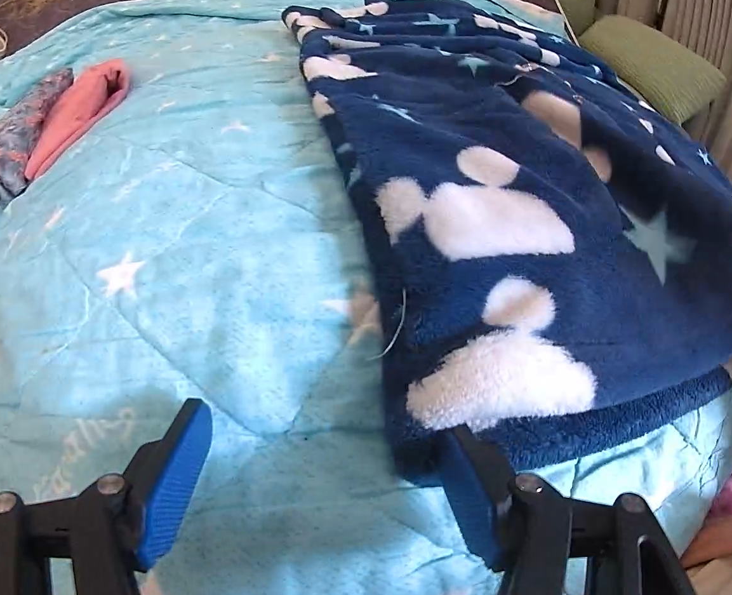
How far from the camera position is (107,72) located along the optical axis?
32.1 centimetres

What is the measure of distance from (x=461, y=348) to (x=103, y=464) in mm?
126

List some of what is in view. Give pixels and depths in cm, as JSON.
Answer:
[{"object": "navy fleece garment", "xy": [518, 211], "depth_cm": 15.8}, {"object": "turquoise bedspread", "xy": [155, 263], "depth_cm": 15.8}, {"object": "turquoise quilt", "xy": [205, 287], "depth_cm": 14.9}]

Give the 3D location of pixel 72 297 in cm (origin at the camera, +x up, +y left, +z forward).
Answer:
(0.1, 13.9, 15.0)

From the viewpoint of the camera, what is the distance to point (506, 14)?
2.751ft

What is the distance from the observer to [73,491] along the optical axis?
0.310 ft

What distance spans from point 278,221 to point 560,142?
167mm

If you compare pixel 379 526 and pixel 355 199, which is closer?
pixel 379 526

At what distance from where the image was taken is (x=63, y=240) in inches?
7.08

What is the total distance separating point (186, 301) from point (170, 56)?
1.570ft

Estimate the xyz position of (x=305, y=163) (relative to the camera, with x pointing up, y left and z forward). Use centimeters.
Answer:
(7.3, 3.1, 20.2)

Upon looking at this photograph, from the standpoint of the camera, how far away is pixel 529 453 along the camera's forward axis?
0.11 m

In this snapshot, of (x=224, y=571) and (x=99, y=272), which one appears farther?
(x=99, y=272)

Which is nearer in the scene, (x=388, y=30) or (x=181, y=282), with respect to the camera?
(x=181, y=282)

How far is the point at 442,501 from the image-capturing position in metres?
0.11

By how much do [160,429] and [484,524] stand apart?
0.341ft

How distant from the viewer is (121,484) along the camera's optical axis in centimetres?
6.6

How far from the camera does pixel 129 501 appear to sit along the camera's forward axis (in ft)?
0.20
